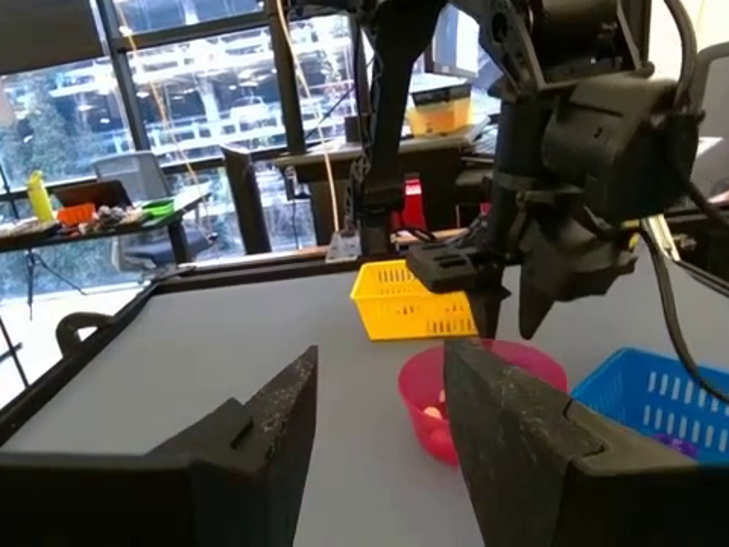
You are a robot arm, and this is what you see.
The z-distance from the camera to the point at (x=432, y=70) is 41 in.
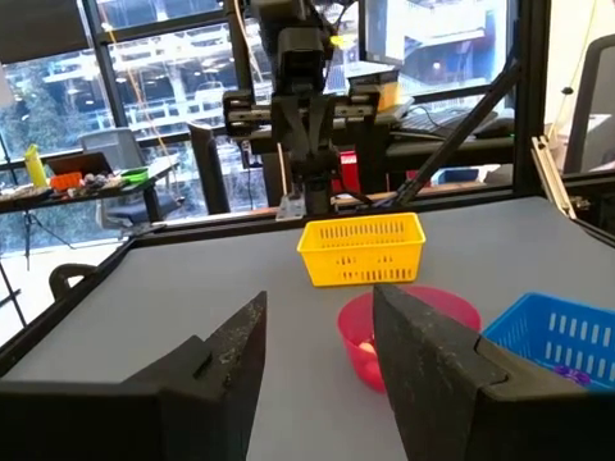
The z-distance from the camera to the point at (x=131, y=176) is 92 in.
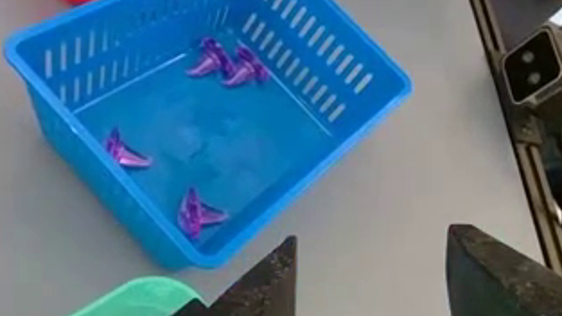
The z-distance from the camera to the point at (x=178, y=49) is 12 in.
